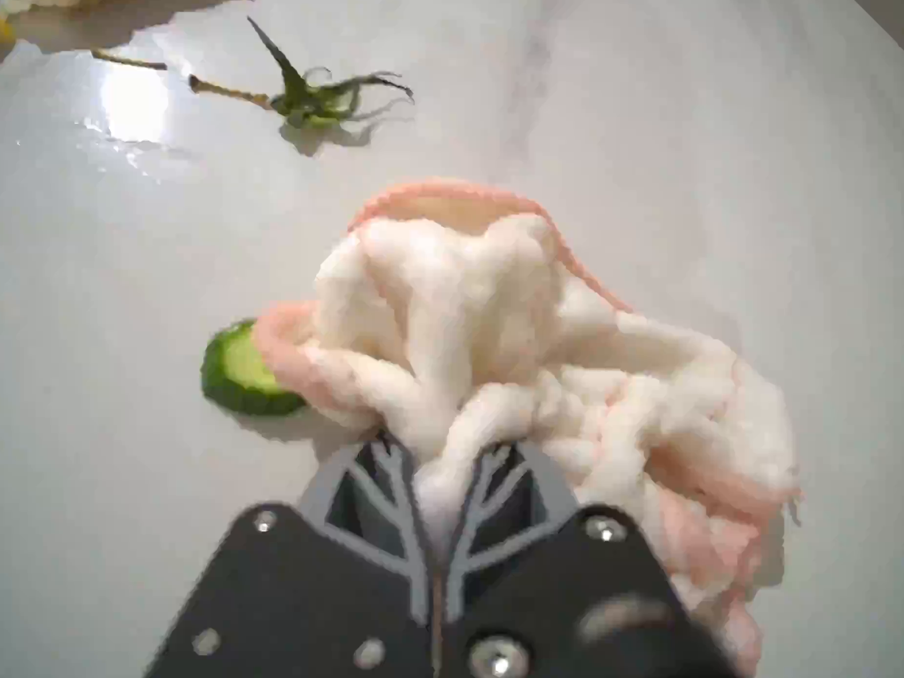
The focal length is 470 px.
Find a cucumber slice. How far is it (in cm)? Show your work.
Position in the image: (243, 370)
Opposite edges: (216, 334), (265, 417)
Size in pixels = √((265 - 216)² + (417 - 334)²) = 96 px
Actual size ≈ 2.3 cm
Distance = focal length · actual size / size in pixels = 470 · 2.3 / 96 = 11.3 cm
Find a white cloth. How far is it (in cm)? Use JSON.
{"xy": [506, 344], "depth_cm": 10.4}
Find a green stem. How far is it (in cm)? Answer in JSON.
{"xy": [310, 100], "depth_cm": 15.3}
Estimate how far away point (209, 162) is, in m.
0.139
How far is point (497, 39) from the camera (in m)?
0.201
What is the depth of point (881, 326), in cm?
18.6
